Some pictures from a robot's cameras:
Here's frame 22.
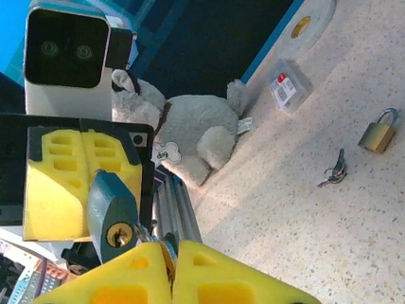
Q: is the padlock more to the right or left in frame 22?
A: Right.
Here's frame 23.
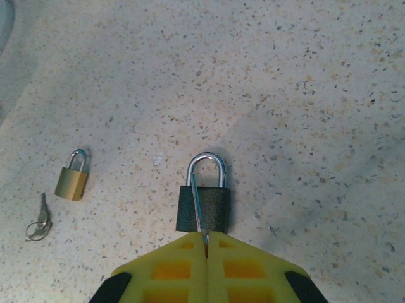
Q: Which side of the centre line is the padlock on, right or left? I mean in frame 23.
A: Left.
